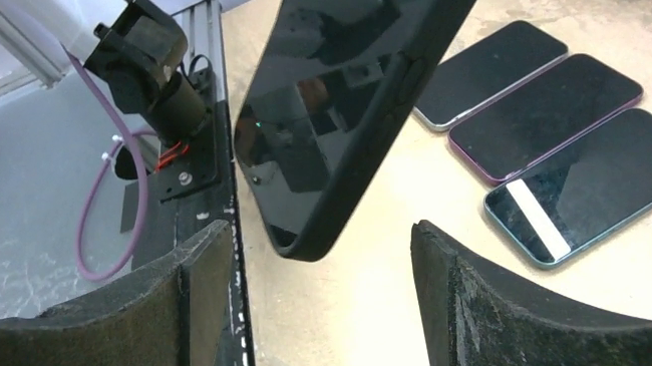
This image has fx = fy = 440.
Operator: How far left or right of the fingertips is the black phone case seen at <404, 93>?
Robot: Measured sideways from the fingers, the position of the black phone case seen at <404, 93> is 2.0cm to the right.
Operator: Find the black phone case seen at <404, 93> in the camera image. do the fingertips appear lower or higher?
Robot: The fingertips are lower in the camera image.
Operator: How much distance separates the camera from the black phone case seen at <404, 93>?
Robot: The black phone case seen at <404, 93> lies at roughly 10.0cm from the camera.
